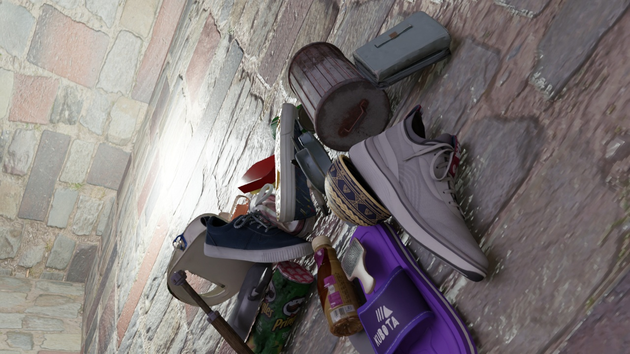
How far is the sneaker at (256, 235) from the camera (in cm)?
85.9
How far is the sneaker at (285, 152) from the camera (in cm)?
85.1
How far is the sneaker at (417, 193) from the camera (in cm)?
58.7
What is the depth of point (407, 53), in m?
0.657
